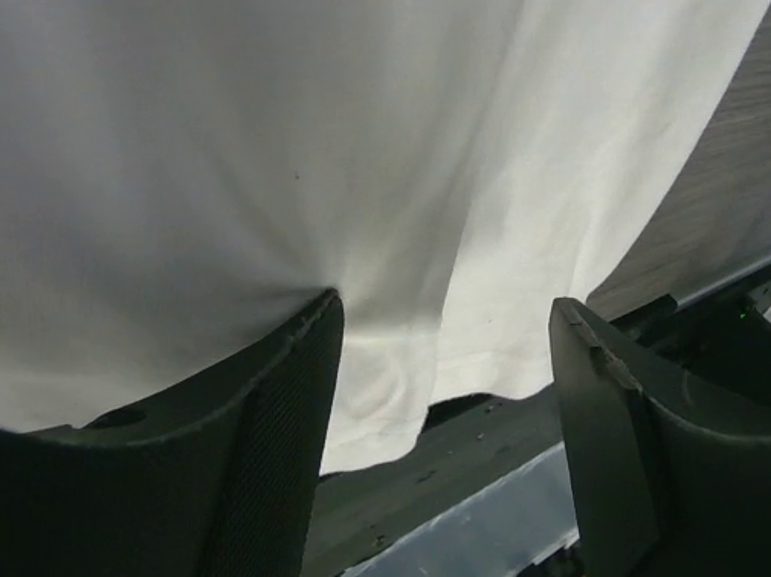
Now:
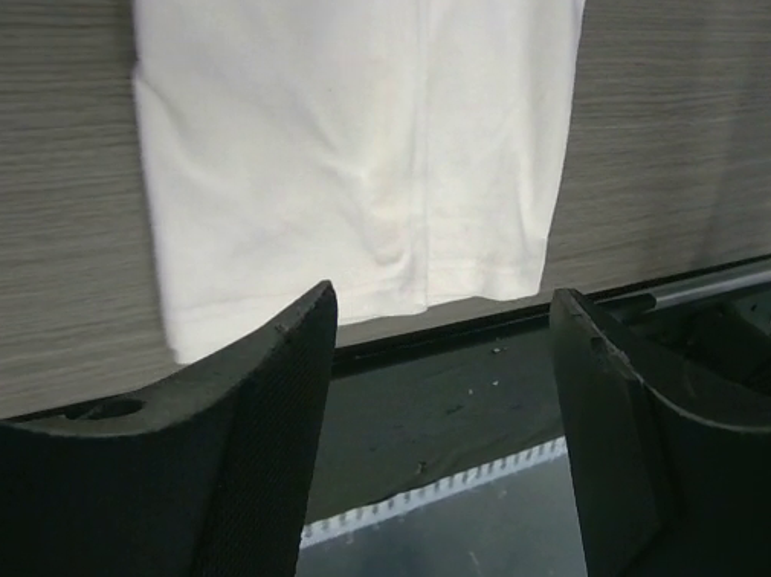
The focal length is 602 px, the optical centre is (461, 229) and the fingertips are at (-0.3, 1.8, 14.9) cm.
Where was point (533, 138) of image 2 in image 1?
[625, 179]
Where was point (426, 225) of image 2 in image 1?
[435, 324]
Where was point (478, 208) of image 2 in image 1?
[510, 289]
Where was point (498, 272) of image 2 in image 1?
[523, 366]
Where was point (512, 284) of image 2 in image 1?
[539, 377]
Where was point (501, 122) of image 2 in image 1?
[581, 162]
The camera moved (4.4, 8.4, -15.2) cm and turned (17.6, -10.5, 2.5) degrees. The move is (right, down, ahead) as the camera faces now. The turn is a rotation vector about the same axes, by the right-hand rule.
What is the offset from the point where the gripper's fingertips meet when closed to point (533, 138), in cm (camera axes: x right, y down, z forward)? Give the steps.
In image 1: (625, 179)
Lens distortion: small
Without the rotation = (625, 179) rotated by (-17.6, 10.5, -2.5) degrees = (759, 359)
Disparity in x = 759 - 533 = 226 px
Pixels from centre = 759 - 461 = 298 px
Depth = (focal length · move right - pixels from centre · move ahead) / disparity = (602 · 4.4 - 298 · (-15.2)) / 226 = (2648.8 - (-4529.6)) / 226 = 7178.4 / 226 = 31.8 cm
Right of the camera = (x - centre x) · depth / focal length = (533 - 461) · 31.8 / 602 = 3.8 cm
Down from the camera = (y - centre y) · depth / focal length = (138 - 229) · 31.8 / 602 = -4.8 cm
Offset = (right, down, depth) - fingertips = (3.8, -4.8, 31.8) - (-0.3, 1.8, 14.9) = (4.1, -6.6, 16.9) cm
Between the fingers? no
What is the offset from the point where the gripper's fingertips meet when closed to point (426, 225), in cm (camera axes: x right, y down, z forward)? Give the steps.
In image 1: (435, 324)
Lens distortion: small
Without the rotation = (435, 324) rotated by (-17.6, 10.5, -2.5) degrees = (559, 531)
Disparity in y = 531 - 225 = 306 px
Pixels from centre = 531 - 229 = 302 px
Depth = (focal length · move down - pixels from centre · move ahead) / disparity = (602 · 8.4 - 302 · (-15.2)) / 306 = (5056.8 - (-4590.4)) / 306 = 9647.2 / 306 = 31.5 cm
Right of the camera = (x - centre x) · depth / focal length = (426 - 461) · 31.5 / 602 = -1.8 cm
Down from the camera = (y - centre y) · depth / focal length = (225 - 229) · 31.5 / 602 = -0.2 cm
Offset = (right, down, depth) - fingertips = (-1.8, -0.2, 31.5) - (-0.3, 1.8, 14.9) = (-1.5, -2.0, 16.6) cm
Between the fingers? no
